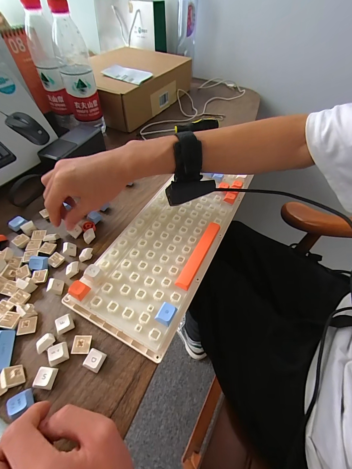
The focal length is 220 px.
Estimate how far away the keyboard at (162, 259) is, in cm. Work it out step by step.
Opposite edges: (238, 194), (154, 363)
Physical span ~ 28.5 cm
Span in the image = sqrt((238 - 154)**2 + (363 - 194)**2) = 189 px
Depth = focal length * physical span / span in the image = 220 * 28.5 / 189 = 33.2 cm
